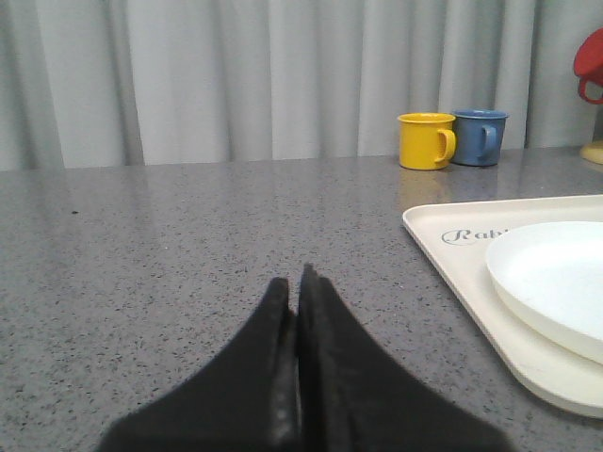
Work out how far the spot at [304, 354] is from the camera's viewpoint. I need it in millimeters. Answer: 100 millimeters or so.
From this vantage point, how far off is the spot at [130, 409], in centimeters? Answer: Roughly 22.7 centimeters.
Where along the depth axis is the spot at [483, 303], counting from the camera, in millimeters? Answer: The depth is 302 millimeters.
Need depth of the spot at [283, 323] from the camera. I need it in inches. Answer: Close to 3.9 inches.
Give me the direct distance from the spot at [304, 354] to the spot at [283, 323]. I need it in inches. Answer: approx 0.4 inches
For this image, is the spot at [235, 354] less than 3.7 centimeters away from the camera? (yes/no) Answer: No.
